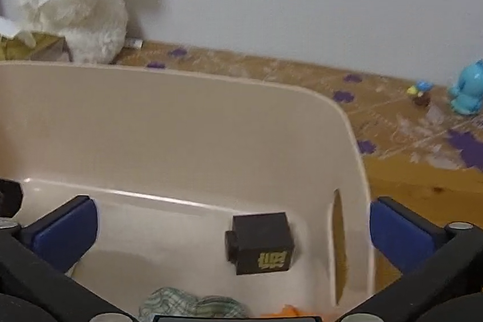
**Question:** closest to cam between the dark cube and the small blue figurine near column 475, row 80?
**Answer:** the dark cube

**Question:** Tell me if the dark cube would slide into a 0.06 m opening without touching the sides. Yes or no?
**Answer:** yes

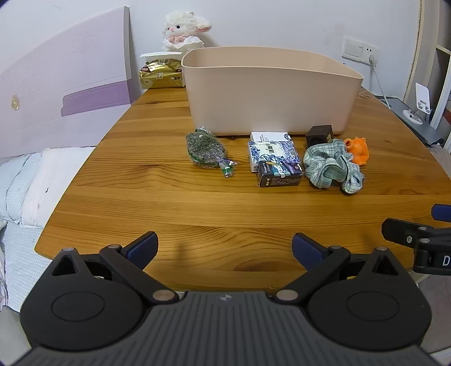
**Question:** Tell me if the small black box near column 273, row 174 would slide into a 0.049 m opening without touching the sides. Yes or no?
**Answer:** yes

